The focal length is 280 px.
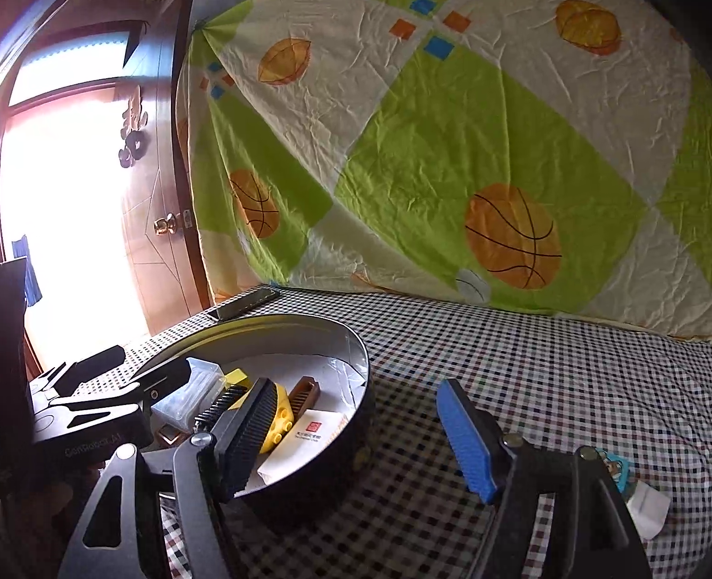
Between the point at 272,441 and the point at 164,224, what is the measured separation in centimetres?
77.8

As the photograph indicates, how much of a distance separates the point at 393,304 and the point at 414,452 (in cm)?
31.4

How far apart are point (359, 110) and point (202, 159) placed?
45.0 cm

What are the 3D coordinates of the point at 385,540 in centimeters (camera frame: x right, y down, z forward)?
(2.0, 16.8, 13.3)

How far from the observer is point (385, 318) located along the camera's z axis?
45.8 centimetres

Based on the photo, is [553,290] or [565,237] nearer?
[565,237]

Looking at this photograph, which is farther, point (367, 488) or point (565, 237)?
point (565, 237)

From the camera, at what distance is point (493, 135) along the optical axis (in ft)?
1.057

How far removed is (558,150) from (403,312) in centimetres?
36.1

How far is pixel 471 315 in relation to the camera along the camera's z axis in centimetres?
43.0

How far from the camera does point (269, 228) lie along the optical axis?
58.5 centimetres

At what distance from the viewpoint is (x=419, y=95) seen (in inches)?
13.70

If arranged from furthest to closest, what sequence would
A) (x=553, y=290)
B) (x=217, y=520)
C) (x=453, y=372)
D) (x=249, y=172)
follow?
1. (x=249, y=172)
2. (x=553, y=290)
3. (x=453, y=372)
4. (x=217, y=520)

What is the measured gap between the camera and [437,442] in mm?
214

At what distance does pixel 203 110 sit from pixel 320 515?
83.4 centimetres

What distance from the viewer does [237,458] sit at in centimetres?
7.0

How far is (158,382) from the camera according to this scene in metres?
0.127

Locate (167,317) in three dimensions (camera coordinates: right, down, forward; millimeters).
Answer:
(-777, 102, 974)

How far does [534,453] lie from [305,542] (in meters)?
0.170

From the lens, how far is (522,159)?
0.314m

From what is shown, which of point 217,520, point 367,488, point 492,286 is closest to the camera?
point 217,520

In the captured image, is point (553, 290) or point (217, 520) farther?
point (553, 290)

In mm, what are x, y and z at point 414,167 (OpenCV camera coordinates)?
(89, -188, 399)
